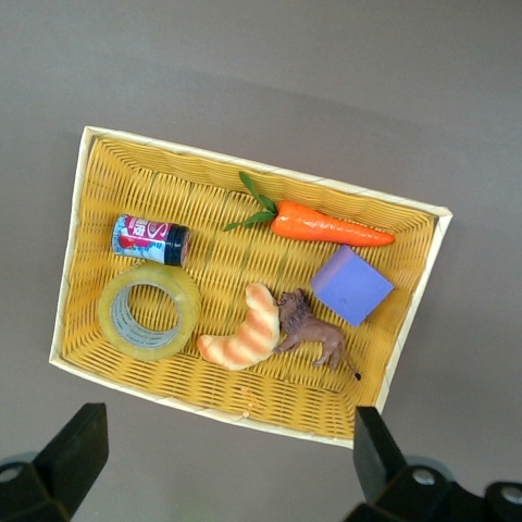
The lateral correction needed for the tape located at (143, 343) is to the left.
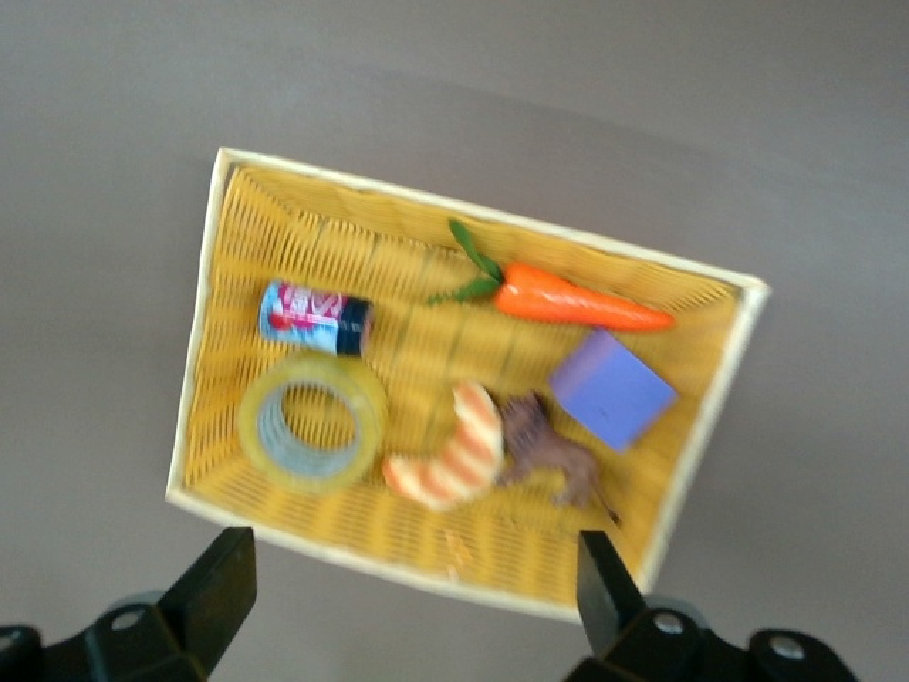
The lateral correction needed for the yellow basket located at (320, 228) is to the left.
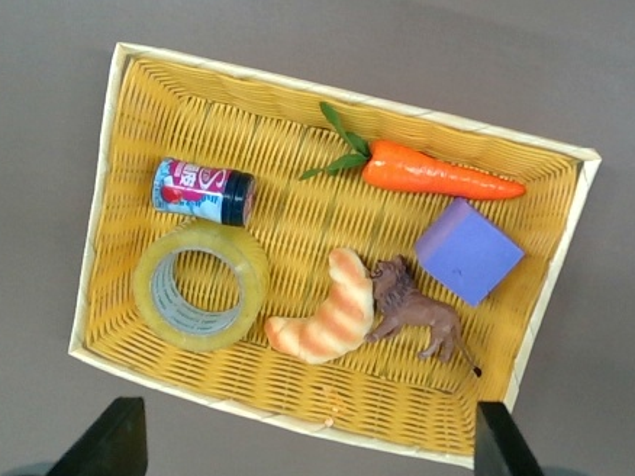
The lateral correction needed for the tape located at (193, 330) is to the left.
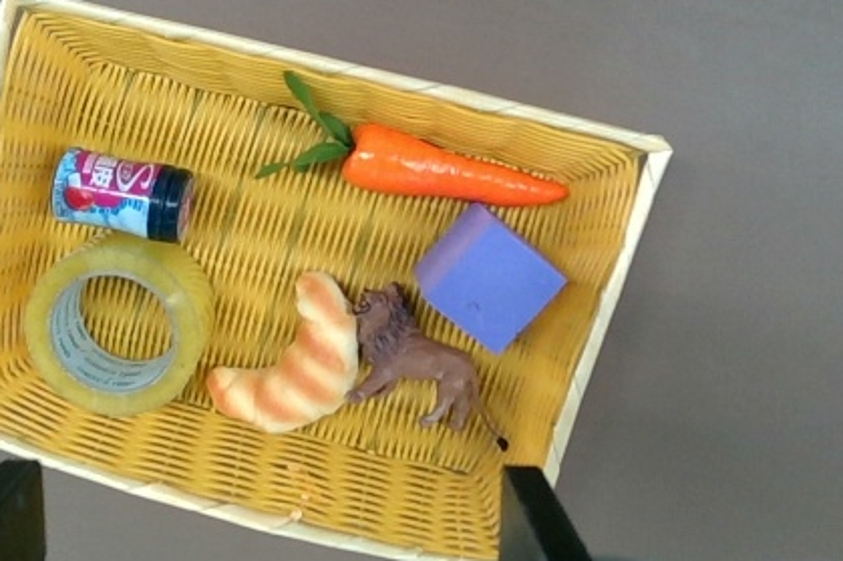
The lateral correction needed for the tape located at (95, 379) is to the left.
